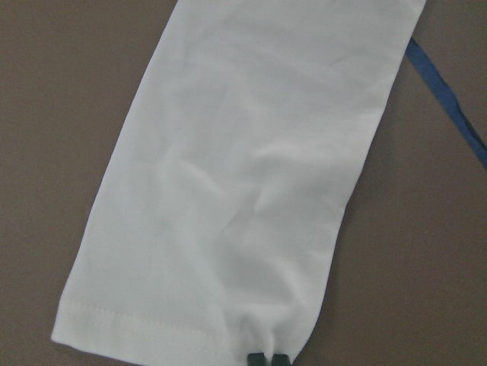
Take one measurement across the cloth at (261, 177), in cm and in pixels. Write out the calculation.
Actual span ≈ 12.3 cm
Endpoints: (122, 130), (344, 206)
Span in pixels = √((344 - 122)² + (206 - 130)²) = 235 px
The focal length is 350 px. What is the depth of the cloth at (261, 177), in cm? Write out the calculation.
Depth = focal length · actual span / span in pixels = 350 · 12.3 / 235 = 18.3 cm
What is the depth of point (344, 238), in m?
0.172
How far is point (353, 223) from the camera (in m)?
0.173
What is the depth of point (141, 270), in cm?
17.2
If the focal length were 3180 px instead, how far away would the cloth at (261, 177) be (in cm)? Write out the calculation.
Depth = focal length · actual span / span in pixels = 3180 · 12.3 / 235 = 166.4 cm
